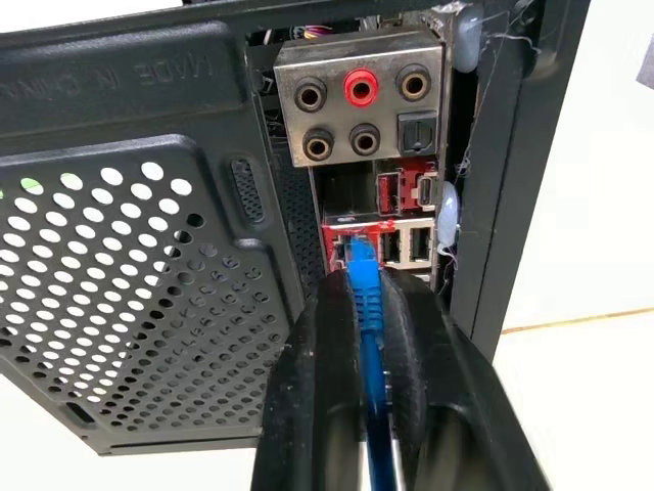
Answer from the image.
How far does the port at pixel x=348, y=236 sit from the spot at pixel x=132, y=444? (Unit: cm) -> Looks like 16.3 centimeters.
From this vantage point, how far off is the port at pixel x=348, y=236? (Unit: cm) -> Approximately 12.4 centimeters.
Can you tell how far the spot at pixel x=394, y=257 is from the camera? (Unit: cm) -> 12.9 centimeters, roughly.
